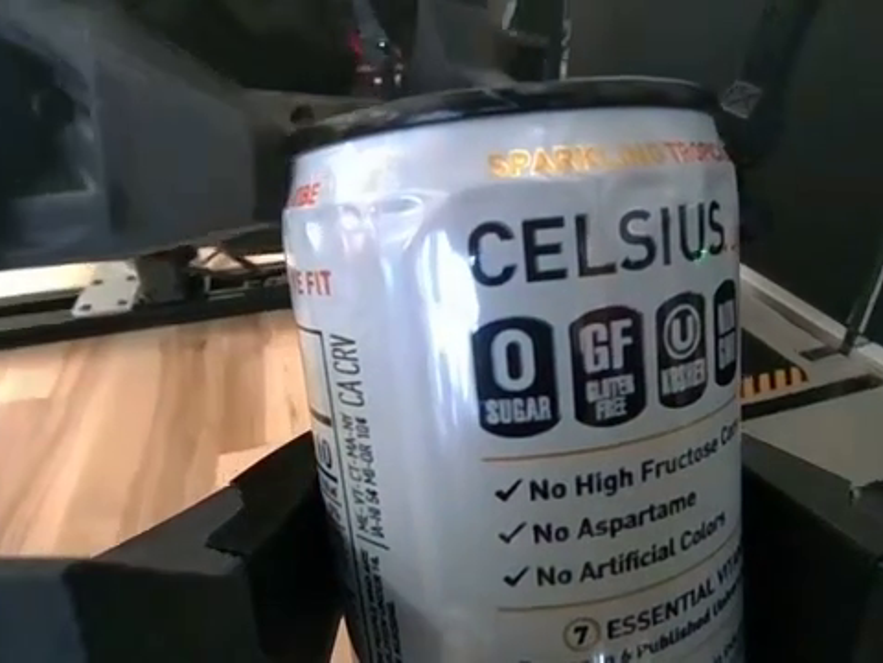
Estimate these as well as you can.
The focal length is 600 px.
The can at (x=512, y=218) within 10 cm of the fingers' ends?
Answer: Yes.
